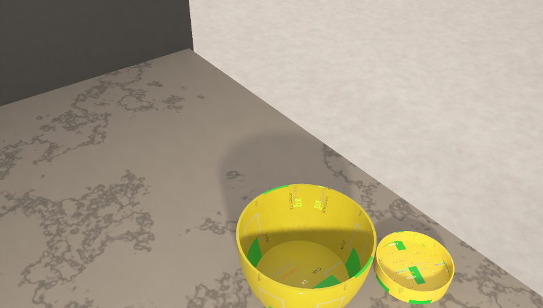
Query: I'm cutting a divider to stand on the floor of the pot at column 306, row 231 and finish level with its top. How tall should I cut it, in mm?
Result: 90
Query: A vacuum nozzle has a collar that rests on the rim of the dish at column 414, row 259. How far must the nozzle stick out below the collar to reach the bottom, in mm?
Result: 19
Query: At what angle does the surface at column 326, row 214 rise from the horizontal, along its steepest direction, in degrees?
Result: 80
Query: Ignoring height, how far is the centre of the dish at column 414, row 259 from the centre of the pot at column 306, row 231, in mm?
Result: 149
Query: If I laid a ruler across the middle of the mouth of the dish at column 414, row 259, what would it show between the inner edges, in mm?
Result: 97
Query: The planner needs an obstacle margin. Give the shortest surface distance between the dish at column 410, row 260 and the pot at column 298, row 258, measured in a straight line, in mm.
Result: 24
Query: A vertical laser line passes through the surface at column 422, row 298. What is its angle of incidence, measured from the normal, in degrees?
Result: 89
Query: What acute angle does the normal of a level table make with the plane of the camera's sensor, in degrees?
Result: 39
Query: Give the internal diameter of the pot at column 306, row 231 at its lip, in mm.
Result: 161
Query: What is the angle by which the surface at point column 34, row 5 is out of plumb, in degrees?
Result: 0
